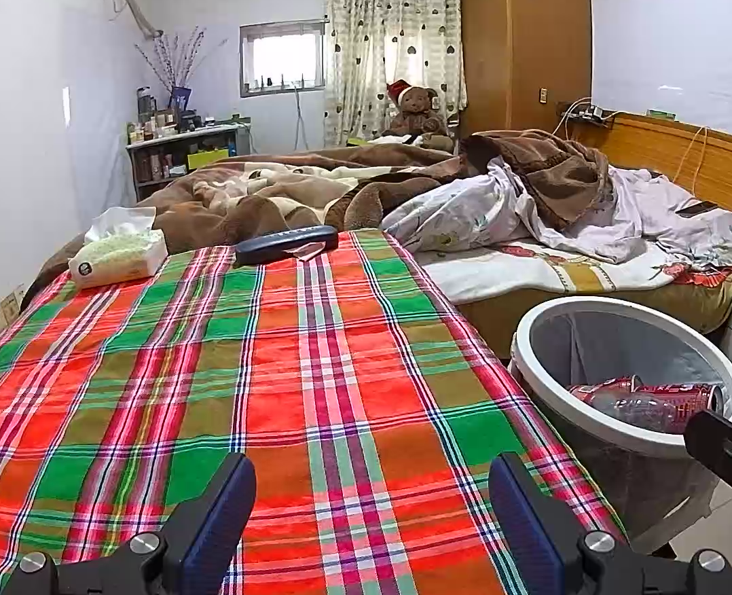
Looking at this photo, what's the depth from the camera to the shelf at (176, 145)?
Its depth is about 231.7 cm.

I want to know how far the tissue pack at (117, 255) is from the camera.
I'd estimate 50.4 cm.

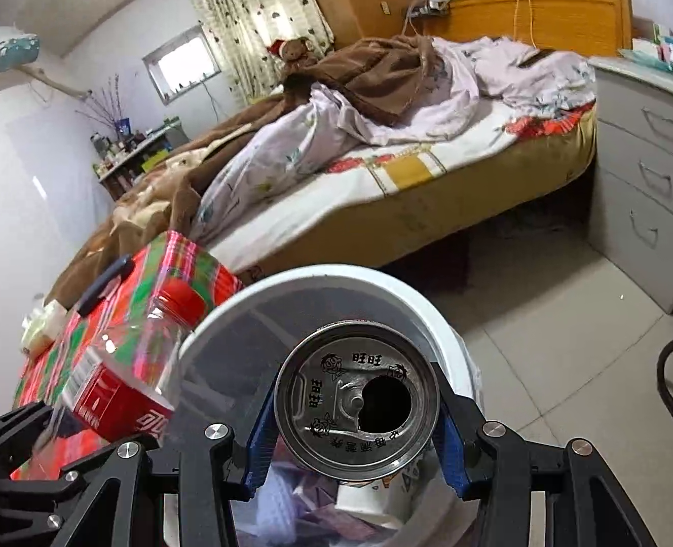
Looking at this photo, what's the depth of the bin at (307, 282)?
Its depth is about 24.6 cm.

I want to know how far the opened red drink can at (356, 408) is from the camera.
I'd estimate 8.1 cm.

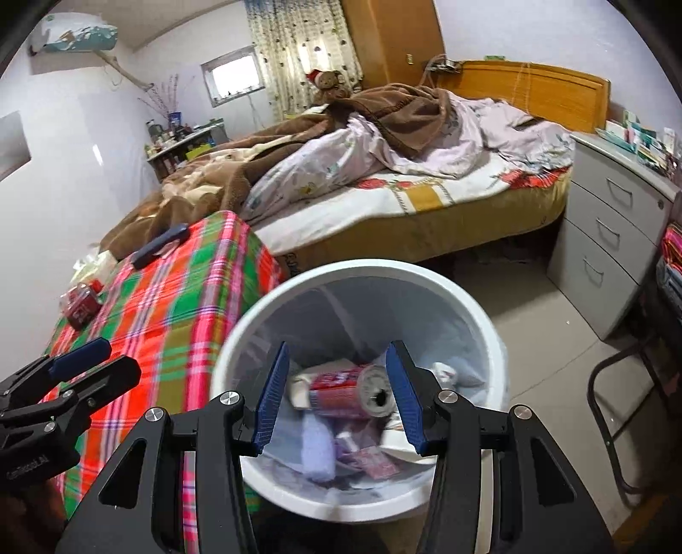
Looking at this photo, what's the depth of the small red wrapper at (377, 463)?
Its depth is about 19.9 cm.

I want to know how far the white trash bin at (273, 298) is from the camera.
I'd estimate 25.9 cm.

